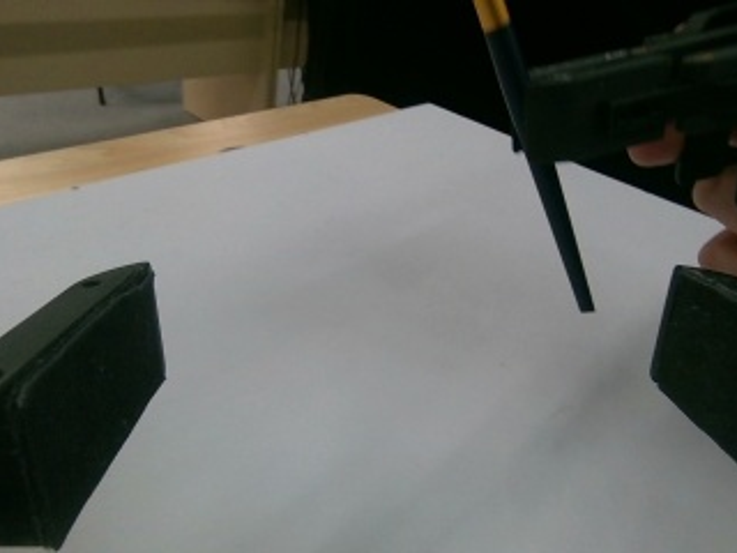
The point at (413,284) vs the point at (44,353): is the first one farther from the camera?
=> yes
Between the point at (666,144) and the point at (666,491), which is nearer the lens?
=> point at (666,144)
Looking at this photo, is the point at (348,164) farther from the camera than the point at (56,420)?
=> yes
